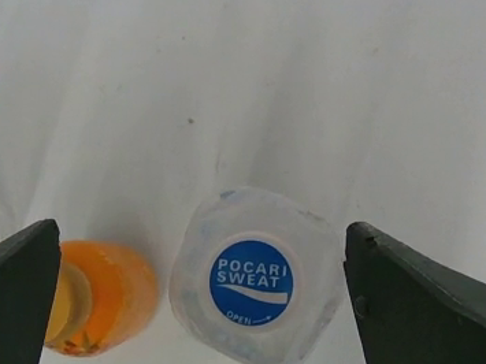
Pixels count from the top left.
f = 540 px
[request] Tell me how far the end effector's fingertips are from the blue cap located at x=251, y=281. In centimeters, please.
[reply] about 2.1 cm
